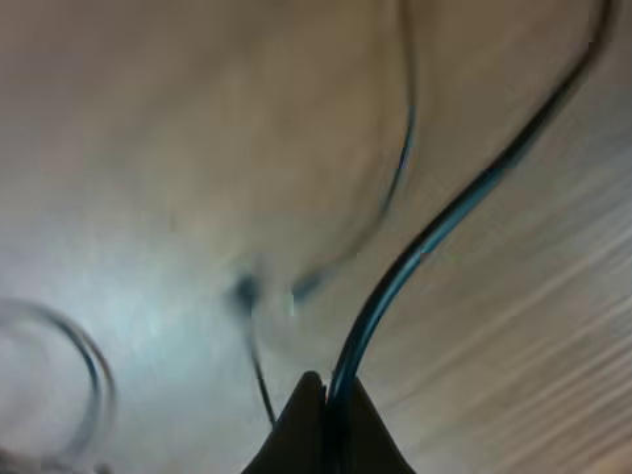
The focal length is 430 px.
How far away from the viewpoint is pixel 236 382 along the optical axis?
282 millimetres

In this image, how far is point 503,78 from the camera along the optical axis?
22.8 centimetres

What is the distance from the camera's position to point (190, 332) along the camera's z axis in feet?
0.930

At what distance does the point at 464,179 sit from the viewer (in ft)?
0.785

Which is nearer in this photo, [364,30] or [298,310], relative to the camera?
[364,30]

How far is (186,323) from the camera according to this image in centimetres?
28.3

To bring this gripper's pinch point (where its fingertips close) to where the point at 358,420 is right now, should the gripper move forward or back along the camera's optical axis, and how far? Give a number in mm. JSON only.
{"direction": "back", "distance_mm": 26}

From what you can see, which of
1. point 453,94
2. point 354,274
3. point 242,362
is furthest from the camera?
point 242,362

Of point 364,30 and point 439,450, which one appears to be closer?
point 364,30

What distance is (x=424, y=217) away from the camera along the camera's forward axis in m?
0.246

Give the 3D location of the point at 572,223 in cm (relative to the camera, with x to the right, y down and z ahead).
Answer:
(14.3, -0.8, 23.2)

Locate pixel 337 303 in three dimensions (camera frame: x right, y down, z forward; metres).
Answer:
(0.014, 0.041, 0.263)

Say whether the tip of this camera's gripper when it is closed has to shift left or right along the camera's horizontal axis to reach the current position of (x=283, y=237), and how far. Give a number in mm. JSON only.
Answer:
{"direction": "left", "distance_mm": 23}

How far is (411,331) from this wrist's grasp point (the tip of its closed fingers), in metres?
0.172

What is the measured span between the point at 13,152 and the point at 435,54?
10.88 inches

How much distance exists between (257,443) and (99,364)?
122 mm

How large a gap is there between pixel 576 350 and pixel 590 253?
5.8cm

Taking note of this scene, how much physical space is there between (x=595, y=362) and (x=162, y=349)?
0.269 m

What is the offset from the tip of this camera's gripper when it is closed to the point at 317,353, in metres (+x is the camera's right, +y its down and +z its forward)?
(-0.002, 0.039, 0.174)

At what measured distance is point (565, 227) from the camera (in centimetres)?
23.3

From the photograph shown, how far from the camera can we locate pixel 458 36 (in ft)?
0.753

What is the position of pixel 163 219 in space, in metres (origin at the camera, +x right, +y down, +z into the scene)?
(-0.097, -0.011, 0.276)

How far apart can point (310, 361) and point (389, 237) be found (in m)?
0.093

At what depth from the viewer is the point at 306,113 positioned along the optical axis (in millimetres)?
250

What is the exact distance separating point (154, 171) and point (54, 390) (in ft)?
0.579

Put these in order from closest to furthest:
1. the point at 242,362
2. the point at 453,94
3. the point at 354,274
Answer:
the point at 453,94
the point at 354,274
the point at 242,362

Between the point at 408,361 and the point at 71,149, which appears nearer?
the point at 408,361
